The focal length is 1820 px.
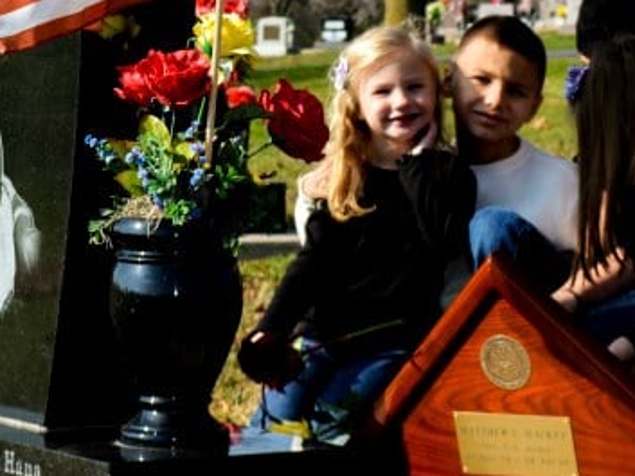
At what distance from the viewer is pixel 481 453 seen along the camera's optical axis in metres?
4.52

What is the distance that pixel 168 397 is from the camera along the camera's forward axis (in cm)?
456

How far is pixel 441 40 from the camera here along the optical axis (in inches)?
1836

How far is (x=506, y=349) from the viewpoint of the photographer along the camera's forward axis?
174 inches

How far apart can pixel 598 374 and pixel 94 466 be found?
1203 millimetres

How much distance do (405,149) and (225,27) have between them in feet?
2.63

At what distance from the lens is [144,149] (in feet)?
14.8

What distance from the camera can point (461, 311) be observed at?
4.45 m

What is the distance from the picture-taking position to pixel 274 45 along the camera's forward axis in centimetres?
5668

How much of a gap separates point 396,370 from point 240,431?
19.1 inches

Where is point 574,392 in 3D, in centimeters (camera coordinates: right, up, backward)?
(61, -36, -432)

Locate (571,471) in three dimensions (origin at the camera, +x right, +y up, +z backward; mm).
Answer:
(601, -552, -4339)

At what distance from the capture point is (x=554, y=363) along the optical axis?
14.3 feet

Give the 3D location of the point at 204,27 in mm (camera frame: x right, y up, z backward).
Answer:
(-291, 541, -4675)

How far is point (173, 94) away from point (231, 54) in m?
0.27

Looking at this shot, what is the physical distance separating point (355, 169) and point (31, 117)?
0.94 m

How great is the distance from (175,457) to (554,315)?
96cm

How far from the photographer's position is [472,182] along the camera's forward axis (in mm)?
5143
